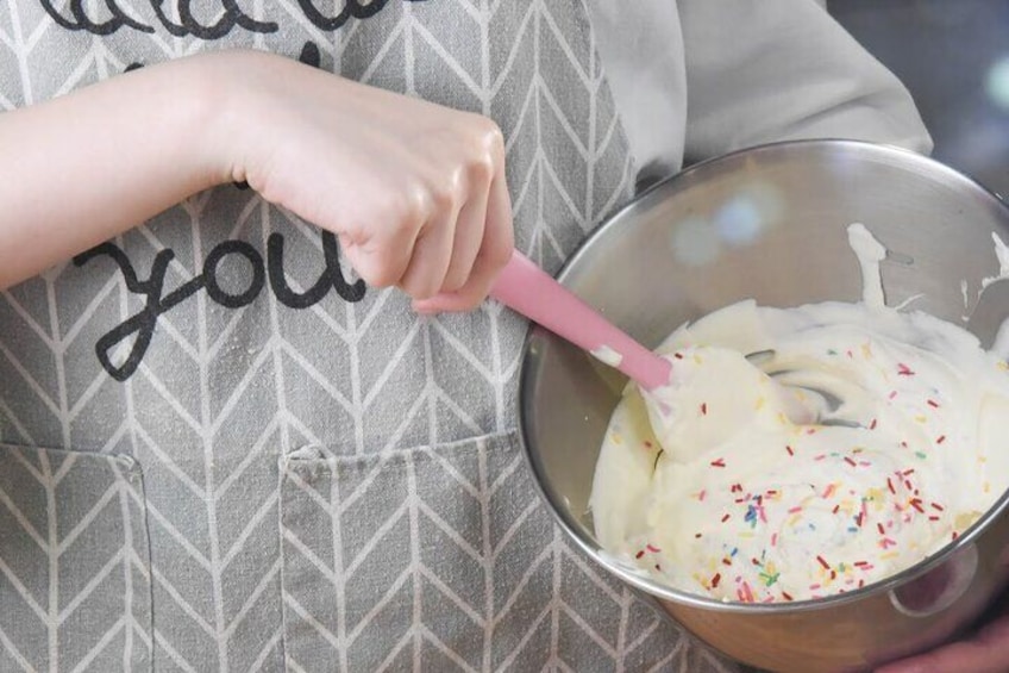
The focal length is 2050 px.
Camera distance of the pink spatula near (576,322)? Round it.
Maybe 73 centimetres.
